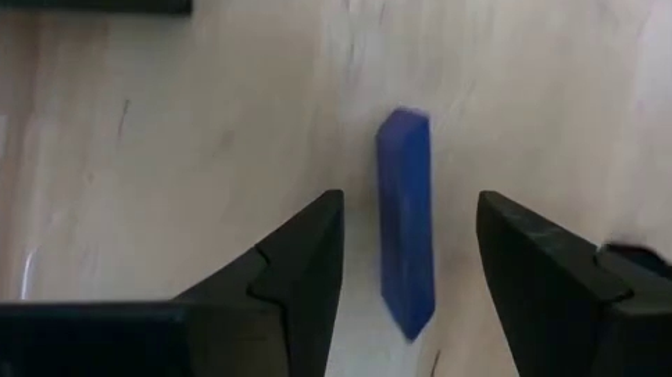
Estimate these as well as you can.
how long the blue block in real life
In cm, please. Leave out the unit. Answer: 5.5
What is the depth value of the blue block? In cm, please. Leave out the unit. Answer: 10.2
